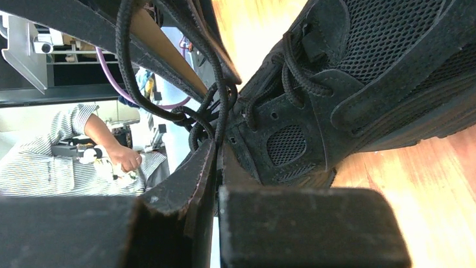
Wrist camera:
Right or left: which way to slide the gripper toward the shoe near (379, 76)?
Right
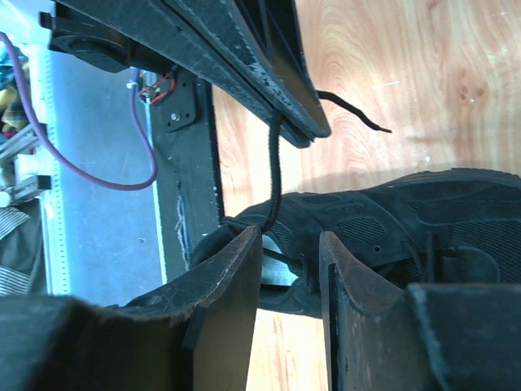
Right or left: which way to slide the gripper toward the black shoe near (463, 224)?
Right
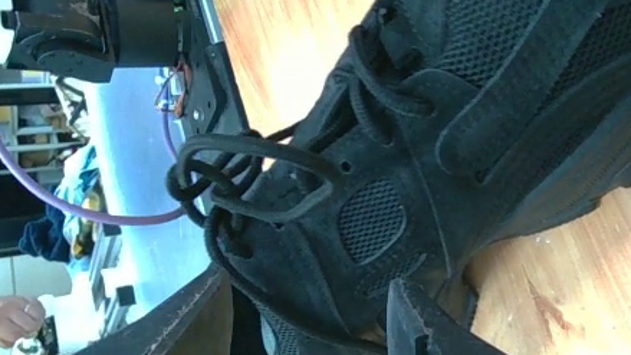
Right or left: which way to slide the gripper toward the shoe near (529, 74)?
Right
